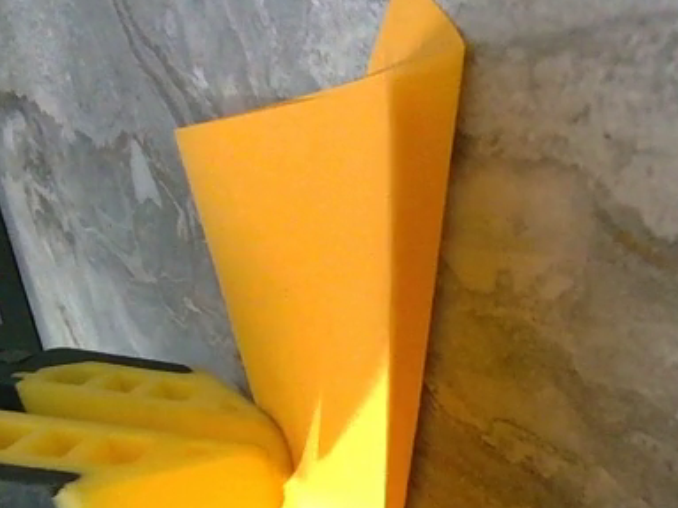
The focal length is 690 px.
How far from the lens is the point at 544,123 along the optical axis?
0.225 feet

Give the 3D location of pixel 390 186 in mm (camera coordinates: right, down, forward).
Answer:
(6, -8, 86)

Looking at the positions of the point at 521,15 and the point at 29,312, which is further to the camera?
the point at 29,312

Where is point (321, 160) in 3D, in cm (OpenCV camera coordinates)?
(-0.2, -1.3, 10.2)

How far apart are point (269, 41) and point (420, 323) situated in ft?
0.17

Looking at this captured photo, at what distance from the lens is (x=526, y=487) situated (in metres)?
0.08

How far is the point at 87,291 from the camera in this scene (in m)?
0.30

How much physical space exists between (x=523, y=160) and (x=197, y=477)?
0.09 metres

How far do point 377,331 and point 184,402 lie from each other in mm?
70

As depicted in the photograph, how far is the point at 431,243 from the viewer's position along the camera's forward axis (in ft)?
0.29

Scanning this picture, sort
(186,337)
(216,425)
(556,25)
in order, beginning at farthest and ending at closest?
(186,337) → (216,425) → (556,25)

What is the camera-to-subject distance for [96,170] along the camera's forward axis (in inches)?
9.13

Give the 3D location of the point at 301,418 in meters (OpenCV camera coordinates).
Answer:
(-0.007, 0.032, 0.131)

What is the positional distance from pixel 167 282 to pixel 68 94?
8.4 cm

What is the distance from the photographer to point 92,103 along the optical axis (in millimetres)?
214

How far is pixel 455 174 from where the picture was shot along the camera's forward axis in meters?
0.08

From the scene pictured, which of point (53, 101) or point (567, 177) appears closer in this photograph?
point (567, 177)

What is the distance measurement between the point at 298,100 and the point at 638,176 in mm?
58

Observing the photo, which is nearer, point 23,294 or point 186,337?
point 186,337

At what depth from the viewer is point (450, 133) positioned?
8.0cm

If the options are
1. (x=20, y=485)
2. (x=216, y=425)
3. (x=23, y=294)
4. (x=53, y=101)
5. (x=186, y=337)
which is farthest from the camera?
(x=23, y=294)

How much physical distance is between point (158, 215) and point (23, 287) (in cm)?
36.4

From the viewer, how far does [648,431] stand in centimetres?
6.5
